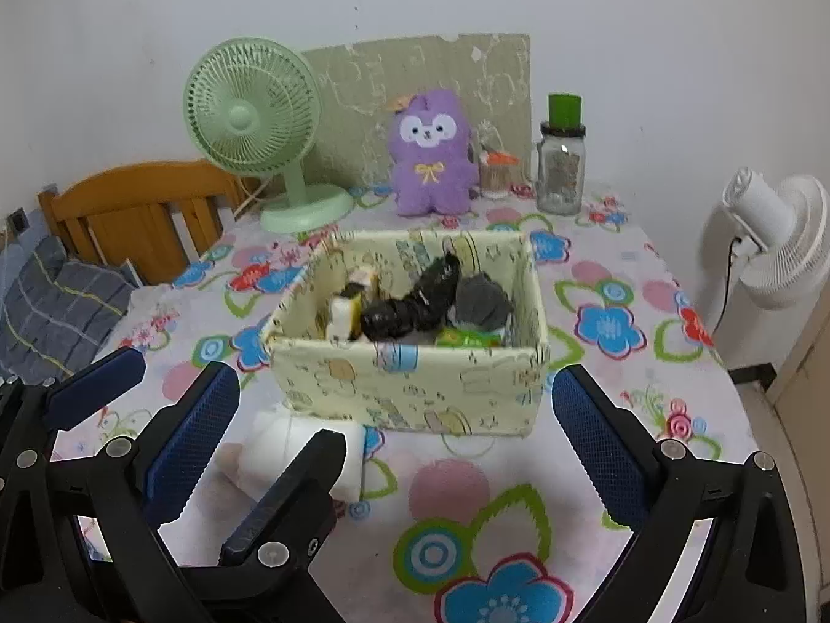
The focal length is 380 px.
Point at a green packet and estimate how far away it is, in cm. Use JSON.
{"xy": [454, 333], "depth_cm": 32.3}
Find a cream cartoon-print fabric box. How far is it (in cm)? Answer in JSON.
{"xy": [389, 386], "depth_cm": 24.5}
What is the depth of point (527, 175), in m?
0.677
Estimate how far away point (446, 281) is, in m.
0.322
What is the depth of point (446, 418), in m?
0.255
